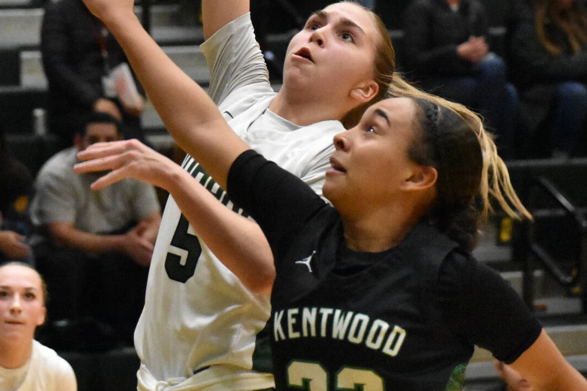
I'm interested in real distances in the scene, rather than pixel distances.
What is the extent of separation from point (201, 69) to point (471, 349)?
12.1 meters

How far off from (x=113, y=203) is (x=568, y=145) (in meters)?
3.61

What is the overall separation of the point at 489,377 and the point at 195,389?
9112 millimetres

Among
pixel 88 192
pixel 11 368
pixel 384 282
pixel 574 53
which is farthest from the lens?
pixel 574 53

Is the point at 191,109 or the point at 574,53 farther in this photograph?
the point at 574,53

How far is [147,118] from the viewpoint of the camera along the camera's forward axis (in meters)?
16.3

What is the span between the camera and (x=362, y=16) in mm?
5529

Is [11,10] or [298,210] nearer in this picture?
[298,210]

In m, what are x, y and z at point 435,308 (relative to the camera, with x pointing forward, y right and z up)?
(4.47, 0.23, -0.19)

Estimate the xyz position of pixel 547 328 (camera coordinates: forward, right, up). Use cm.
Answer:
(1456, 136, -72)

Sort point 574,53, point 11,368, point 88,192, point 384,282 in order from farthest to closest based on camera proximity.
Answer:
point 574,53 > point 88,192 > point 11,368 > point 384,282

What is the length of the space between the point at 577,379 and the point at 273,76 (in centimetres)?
1078

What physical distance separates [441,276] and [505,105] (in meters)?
11.0

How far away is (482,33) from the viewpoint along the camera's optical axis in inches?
608

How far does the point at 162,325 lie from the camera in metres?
5.49

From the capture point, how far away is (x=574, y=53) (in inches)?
625

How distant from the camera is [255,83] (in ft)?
19.4

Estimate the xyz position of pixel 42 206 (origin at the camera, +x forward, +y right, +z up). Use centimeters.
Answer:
(1339, -124, -6)

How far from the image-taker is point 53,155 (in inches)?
570

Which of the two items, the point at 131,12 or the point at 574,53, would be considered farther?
the point at 574,53

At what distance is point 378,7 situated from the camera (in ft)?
55.4

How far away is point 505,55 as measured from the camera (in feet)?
53.8

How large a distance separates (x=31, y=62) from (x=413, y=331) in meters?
11.9
